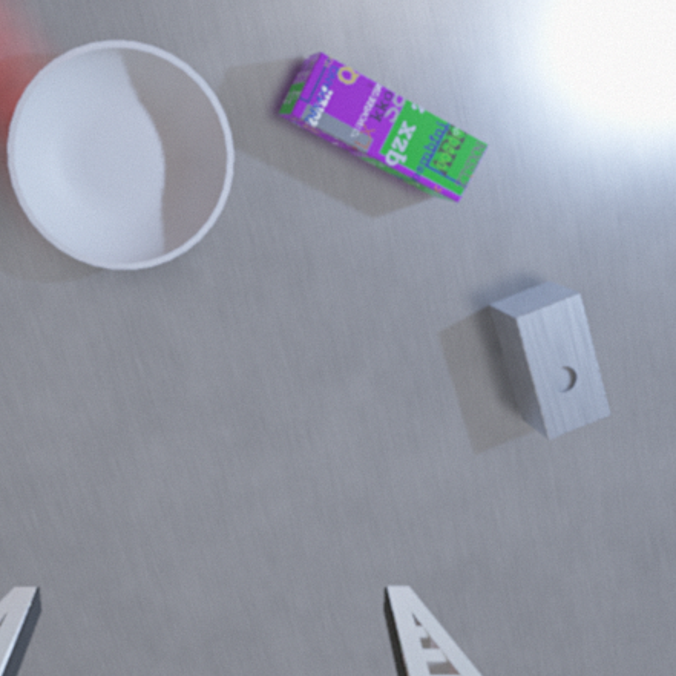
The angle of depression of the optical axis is 71°.
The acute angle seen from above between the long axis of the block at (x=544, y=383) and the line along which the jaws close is 70°.
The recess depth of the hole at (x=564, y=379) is 3 millimetres.
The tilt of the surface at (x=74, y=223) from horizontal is 44°.
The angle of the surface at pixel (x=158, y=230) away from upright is 47°.
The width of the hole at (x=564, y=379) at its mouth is 15 millimetres.
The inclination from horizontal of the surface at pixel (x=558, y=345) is 0°.
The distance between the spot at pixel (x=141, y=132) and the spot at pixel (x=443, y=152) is 151 millimetres.
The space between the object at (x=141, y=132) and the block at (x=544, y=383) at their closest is 166 millimetres.
